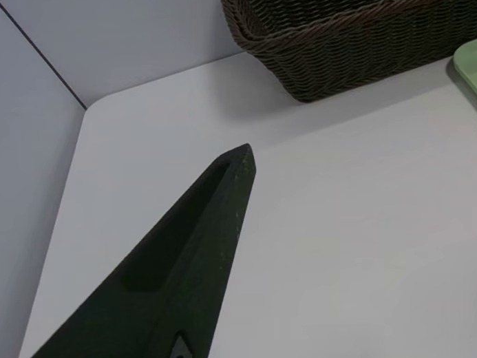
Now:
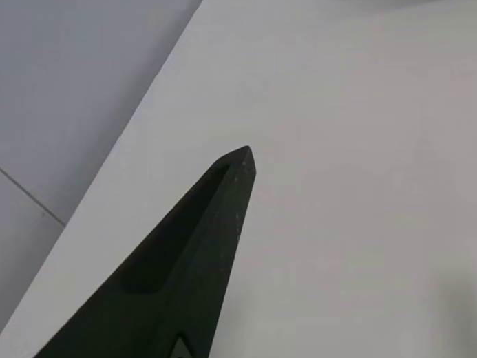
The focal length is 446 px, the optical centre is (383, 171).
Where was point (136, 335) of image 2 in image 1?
on the gripper
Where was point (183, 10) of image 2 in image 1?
[61, 144]
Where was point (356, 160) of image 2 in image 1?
[283, 325]
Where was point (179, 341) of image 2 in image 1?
on the gripper
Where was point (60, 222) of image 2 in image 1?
out of view
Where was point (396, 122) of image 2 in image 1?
[311, 277]
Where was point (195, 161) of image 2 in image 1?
hidden
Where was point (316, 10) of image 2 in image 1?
[209, 140]
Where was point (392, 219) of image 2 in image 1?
out of view
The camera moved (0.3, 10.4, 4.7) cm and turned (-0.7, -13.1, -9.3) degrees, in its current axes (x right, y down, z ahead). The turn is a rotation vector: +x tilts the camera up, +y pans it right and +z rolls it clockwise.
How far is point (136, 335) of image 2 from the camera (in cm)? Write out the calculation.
Match in image 1: it moves with the camera, so can't triangulate
Depth by eye ≈ 6.6 cm
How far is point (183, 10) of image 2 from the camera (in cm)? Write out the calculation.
Match in image 1: (61, 144)
Lens distortion: too large to triangulate
Depth by eye ≈ 52.5 cm
